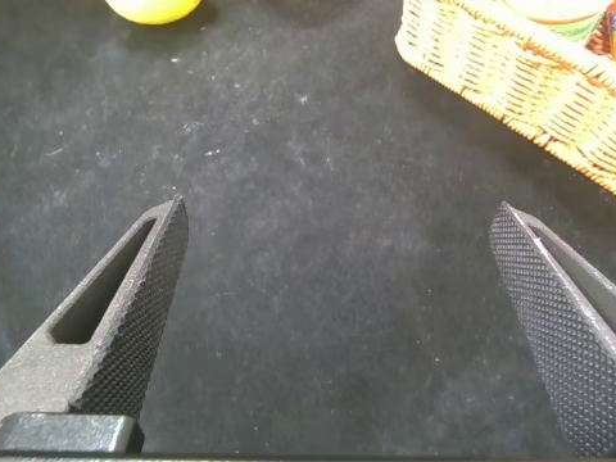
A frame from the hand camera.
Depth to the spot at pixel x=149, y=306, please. 0.097 m.
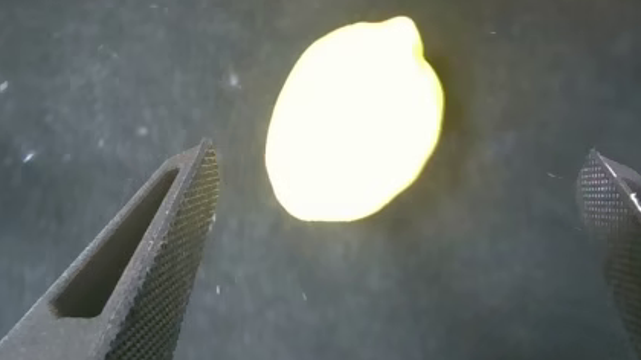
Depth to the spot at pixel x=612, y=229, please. 0.108 m.
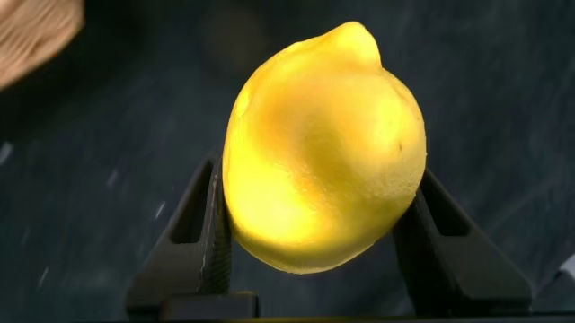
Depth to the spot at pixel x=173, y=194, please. 0.198 m.
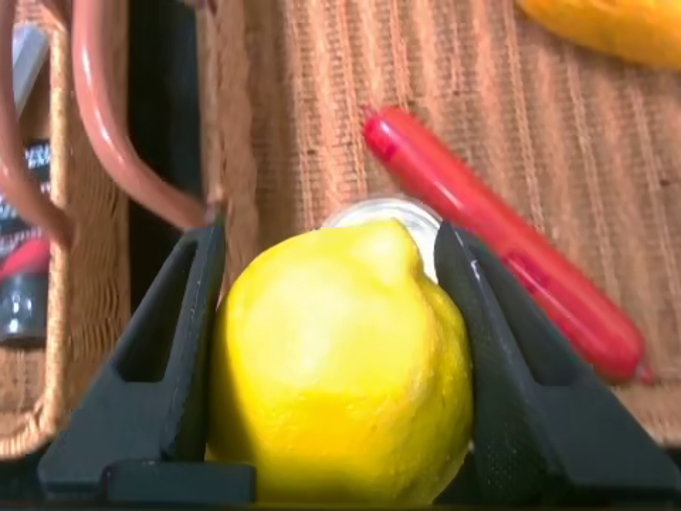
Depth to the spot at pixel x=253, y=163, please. 0.251 m.
